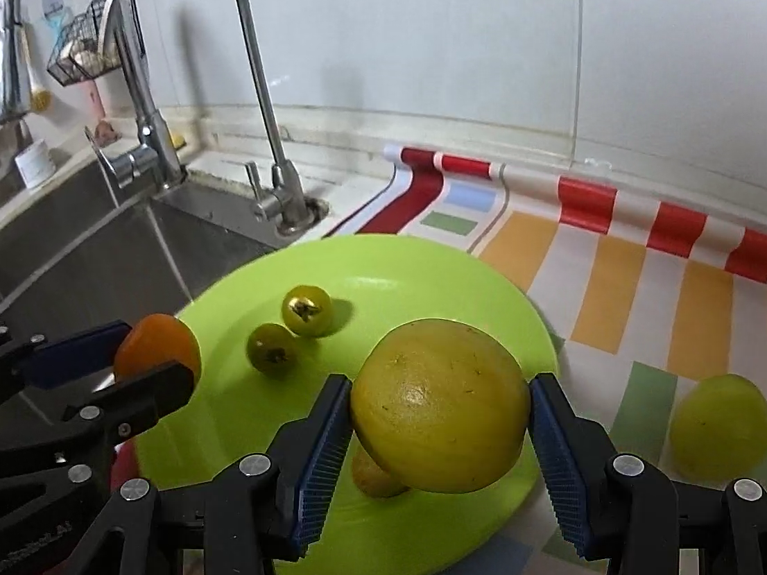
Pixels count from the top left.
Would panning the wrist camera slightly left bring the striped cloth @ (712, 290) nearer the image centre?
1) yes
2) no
2) no
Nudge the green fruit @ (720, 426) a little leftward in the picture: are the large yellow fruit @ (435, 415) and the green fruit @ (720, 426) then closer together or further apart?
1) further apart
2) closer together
2) closer together
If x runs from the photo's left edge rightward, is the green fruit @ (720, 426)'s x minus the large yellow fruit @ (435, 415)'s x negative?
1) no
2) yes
1) no
